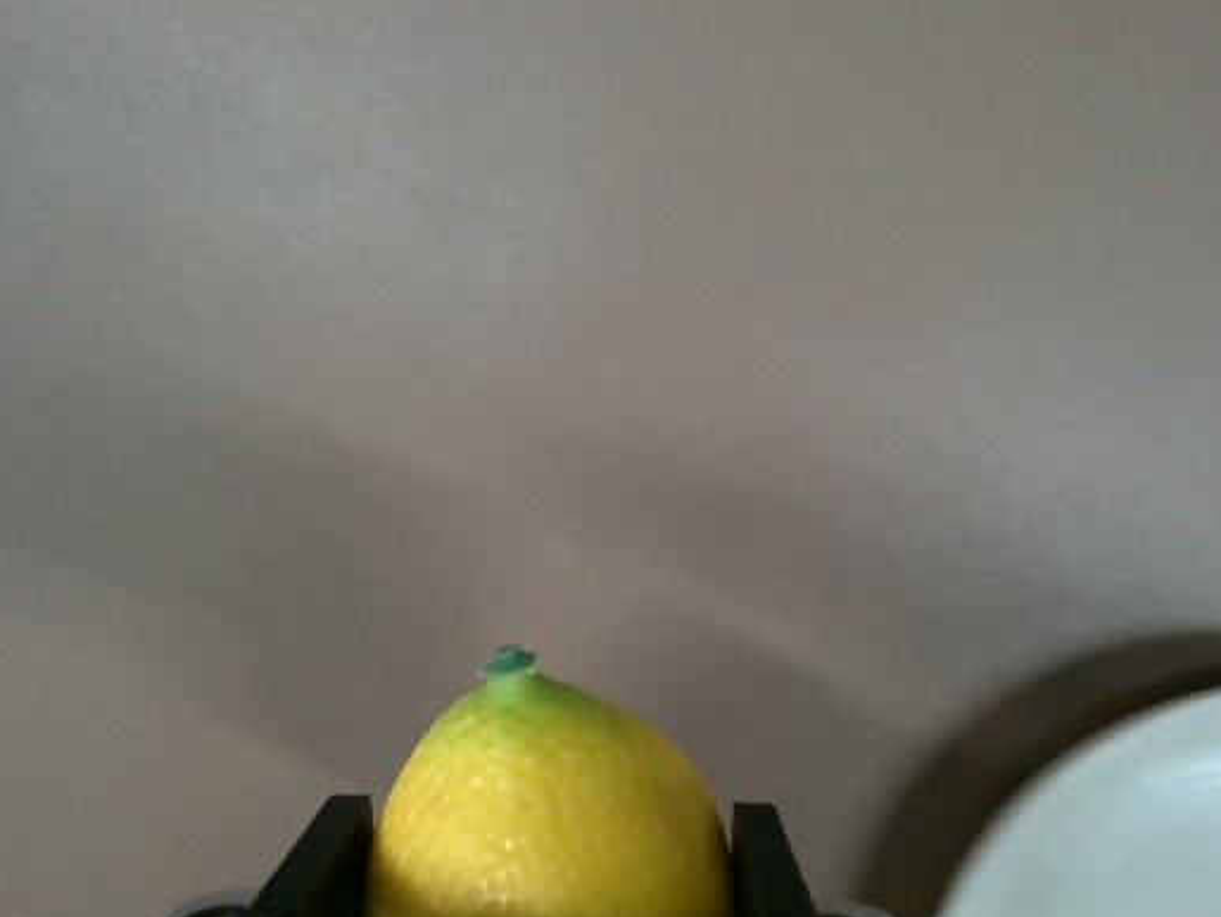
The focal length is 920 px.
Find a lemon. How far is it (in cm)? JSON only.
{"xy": [549, 896], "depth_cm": 12.4}
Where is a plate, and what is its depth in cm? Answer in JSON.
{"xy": [1179, 856], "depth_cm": 26.5}
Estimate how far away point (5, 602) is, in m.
0.259
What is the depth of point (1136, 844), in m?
0.264
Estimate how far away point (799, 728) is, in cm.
26.6
